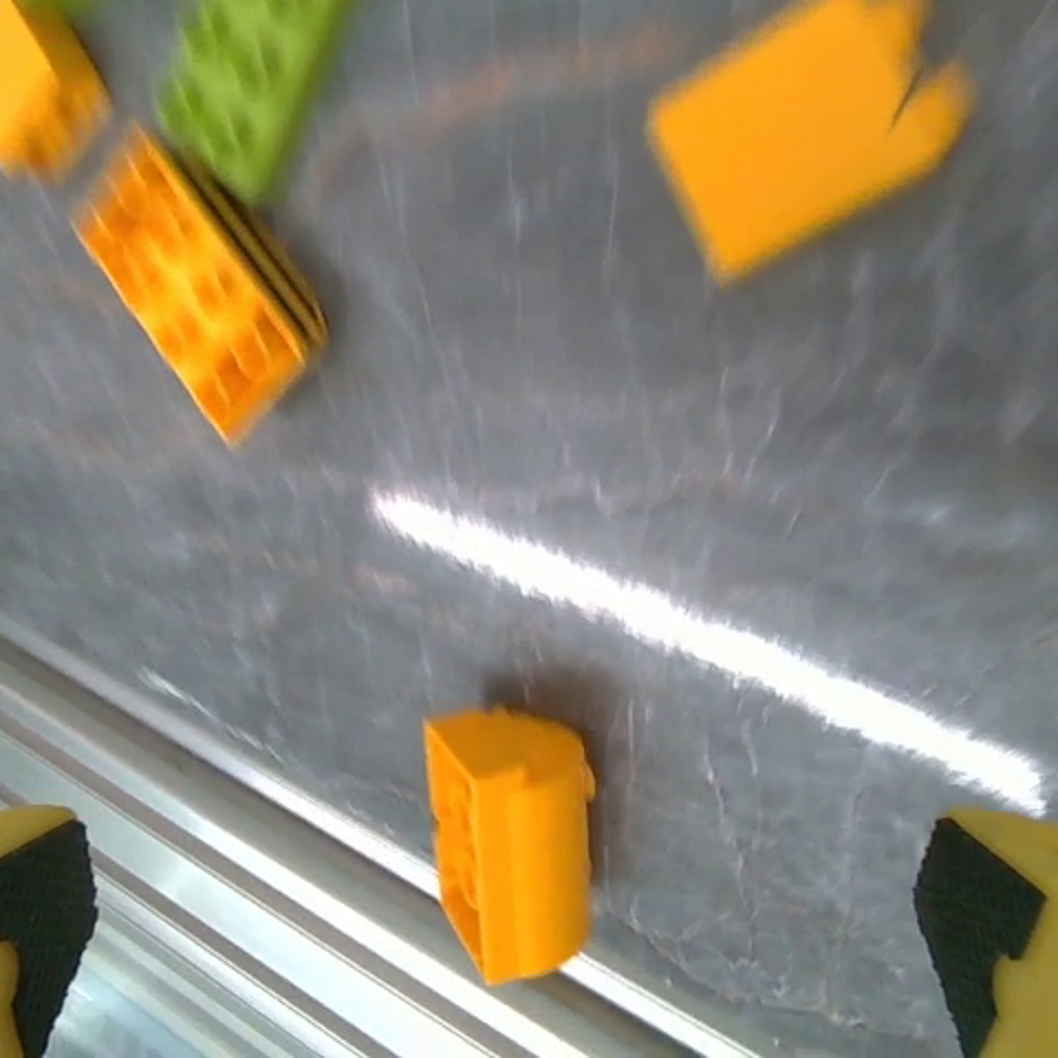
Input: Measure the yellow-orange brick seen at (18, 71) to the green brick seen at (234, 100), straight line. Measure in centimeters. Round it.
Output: 6
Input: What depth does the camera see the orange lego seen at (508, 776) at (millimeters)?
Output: 171
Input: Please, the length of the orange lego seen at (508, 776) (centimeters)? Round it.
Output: 5
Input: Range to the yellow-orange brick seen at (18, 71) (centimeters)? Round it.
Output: 21
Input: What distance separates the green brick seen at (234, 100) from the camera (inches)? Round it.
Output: 7
